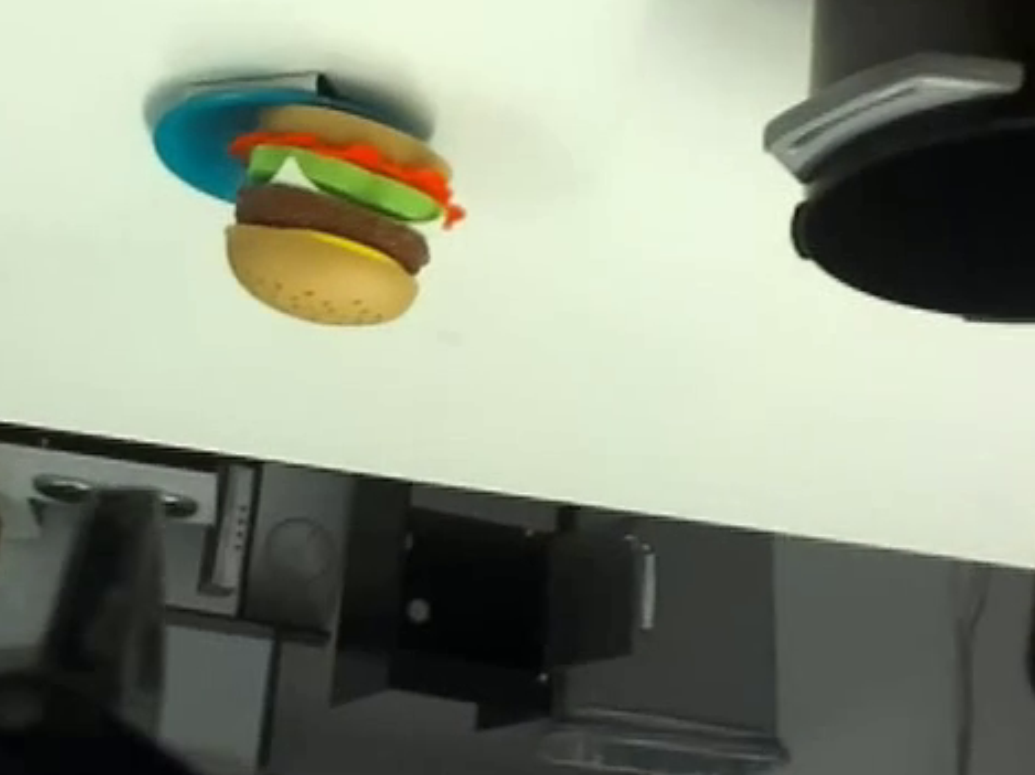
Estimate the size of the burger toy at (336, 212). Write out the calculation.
True size ≈ 7.1 cm
Opposite edges: (301, 319), (367, 120)
Size in the image = √((367 − 301)² + (319 − 120)²) = 210 px
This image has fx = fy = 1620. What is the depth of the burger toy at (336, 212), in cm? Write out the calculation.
Distance = focal length × true size / size in the image = 1620 × 7.1 / 210 = 54.8 cm
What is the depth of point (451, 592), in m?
2.334
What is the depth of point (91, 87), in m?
0.584
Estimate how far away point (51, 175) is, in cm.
65.7
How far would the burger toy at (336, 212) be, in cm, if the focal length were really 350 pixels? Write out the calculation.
Distance = focal length × true size / size in the image = 350 × 7.1 / 210 = 11.8 cm
